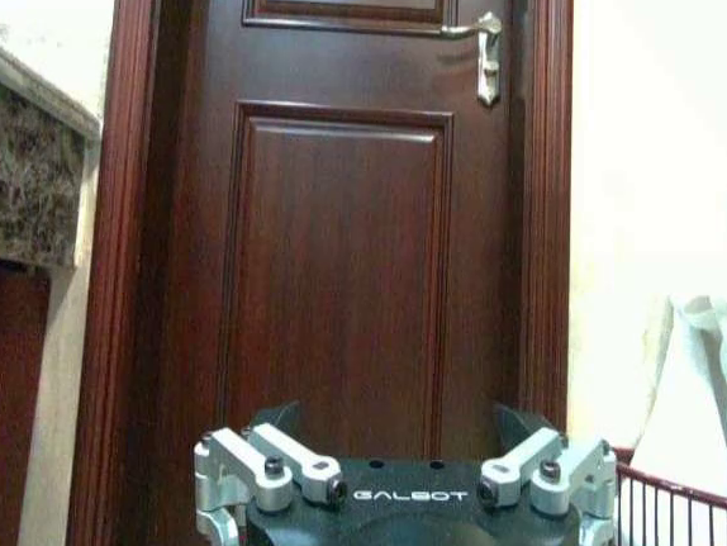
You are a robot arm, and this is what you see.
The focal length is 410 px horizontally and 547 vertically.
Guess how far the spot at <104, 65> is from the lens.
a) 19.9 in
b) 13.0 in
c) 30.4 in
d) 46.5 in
c
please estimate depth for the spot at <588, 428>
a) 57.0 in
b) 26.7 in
b
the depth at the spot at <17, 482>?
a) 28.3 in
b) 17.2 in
a
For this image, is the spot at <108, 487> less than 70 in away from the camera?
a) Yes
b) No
a
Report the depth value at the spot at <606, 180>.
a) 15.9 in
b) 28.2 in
b
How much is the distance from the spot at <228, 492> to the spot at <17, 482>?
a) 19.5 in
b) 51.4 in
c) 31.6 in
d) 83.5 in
c
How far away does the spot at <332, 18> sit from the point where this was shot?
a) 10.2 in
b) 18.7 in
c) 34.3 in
c
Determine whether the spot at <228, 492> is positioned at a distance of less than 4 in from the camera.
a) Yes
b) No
b
